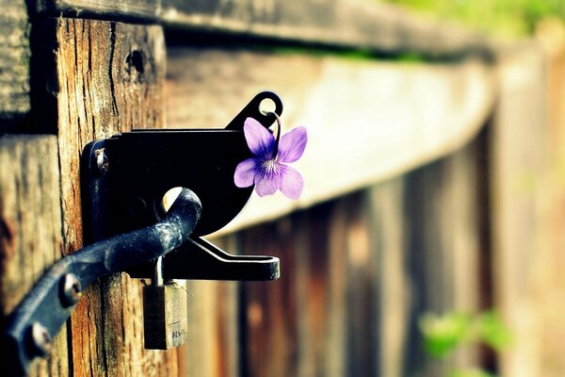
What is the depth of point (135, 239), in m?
0.629
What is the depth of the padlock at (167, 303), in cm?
63.0
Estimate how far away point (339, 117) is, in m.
1.160
